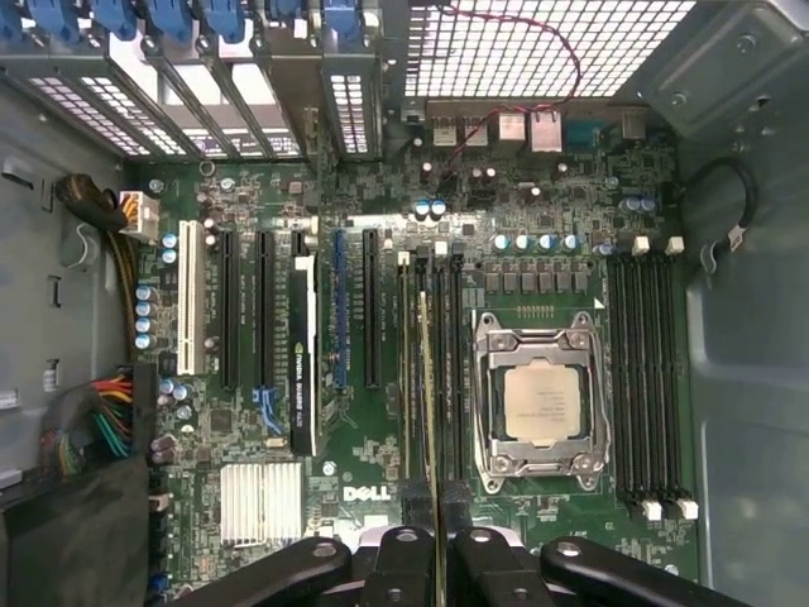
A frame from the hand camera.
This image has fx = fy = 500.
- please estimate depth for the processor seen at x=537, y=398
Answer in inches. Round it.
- Maybe 11in.
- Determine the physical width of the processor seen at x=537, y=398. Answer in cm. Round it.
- The processor seen at x=537, y=398: about 4cm.
